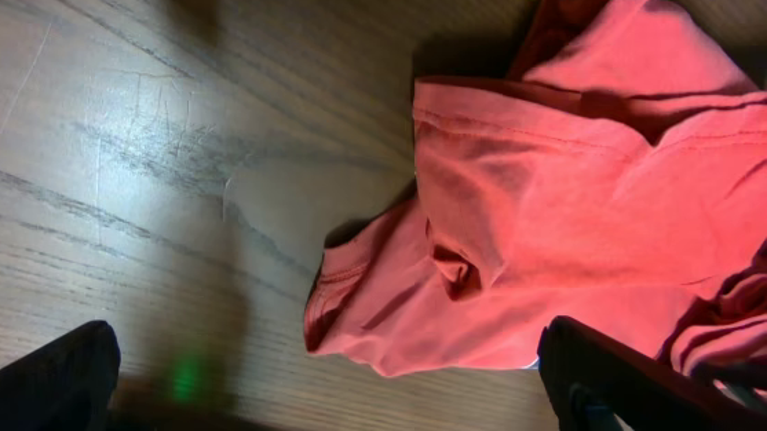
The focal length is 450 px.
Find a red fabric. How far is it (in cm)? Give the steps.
Location: (584, 216)
Edge pixels: (379, 373), (714, 43)
Apparent size = sqrt((714 - 379)**2 + (373 - 43)**2) = 470 px
Actual size ~ 23.8 cm
Depth = focal length * actual size / apparent size = 450 * 23.8 / 470 = 22.8 cm
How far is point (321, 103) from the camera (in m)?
0.19
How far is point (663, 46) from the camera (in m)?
0.20
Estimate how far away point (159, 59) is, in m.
0.17
